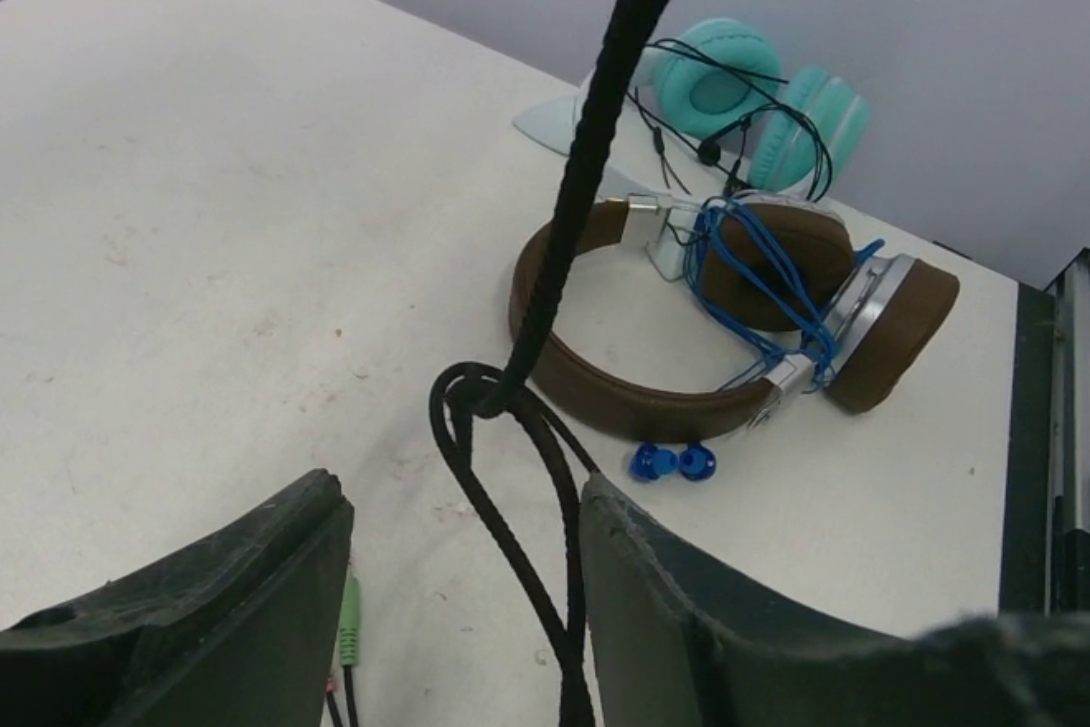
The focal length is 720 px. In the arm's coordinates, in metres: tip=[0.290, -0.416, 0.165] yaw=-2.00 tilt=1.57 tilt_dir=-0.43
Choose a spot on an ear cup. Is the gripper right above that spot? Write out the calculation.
Ear cup: pixel (818, 94)
Where the gripper would land: (401, 701)
Offset right in the image ≈ 0.220 m
Offset up in the image ≈ 0.348 m
Image right, in the arm's axes = (cos(yaw), sin(yaw)) = (cos(-2.00), sin(-2.00)) = (-0.416, -0.909)
Image up, in the arm's axes = (-sin(yaw), cos(yaw)) = (0.909, -0.416)
Move = offset right · image right + offset up · image up = 0.220 · (-0.416, -0.909) + 0.348 · (0.909, -0.416) = (0.225, -0.345) m
Goal = tip + move = (0.290, -0.416) + (0.225, -0.345) = (0.515, -0.761) m
Distance to move = √(0.225² + (-0.345)²) = 0.412 m
Lined up (within 0.02 m)? 0.412 ≥ 0.02, so no
